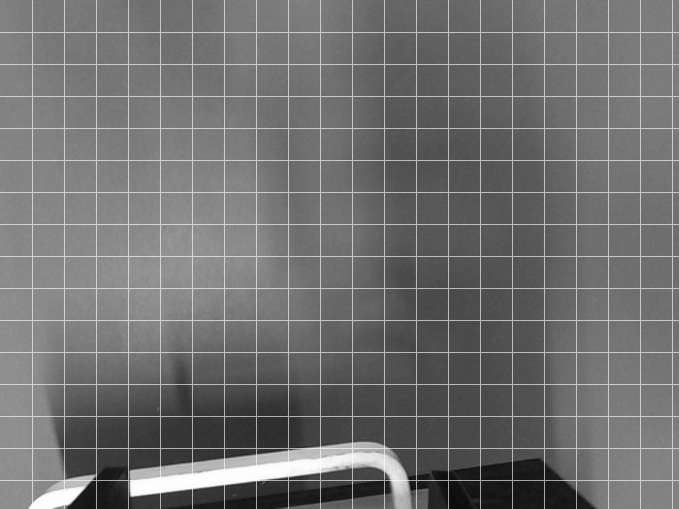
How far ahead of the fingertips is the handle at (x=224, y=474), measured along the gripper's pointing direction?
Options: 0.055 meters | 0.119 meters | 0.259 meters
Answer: 0.055 meters
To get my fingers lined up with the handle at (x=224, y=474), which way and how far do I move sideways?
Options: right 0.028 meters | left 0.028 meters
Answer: left 0.028 meters
